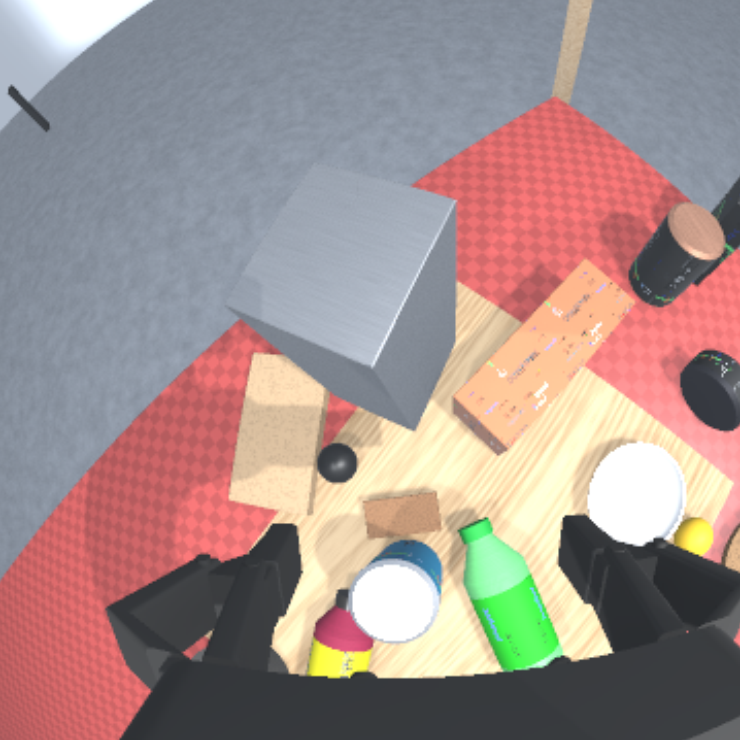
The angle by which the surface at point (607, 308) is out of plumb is 90 degrees.
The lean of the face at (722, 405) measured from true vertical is 1 degree.
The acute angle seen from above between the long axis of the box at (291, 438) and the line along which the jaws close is 82 degrees.
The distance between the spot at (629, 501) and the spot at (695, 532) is 8 cm.
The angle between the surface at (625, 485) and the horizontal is 1 degree.
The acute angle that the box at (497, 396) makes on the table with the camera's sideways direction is 43 degrees.
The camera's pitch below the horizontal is 71 degrees.
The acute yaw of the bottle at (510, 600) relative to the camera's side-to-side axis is 68 degrees.
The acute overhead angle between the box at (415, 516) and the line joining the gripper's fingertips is 7 degrees.
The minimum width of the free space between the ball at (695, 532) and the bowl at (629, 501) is 1 cm.
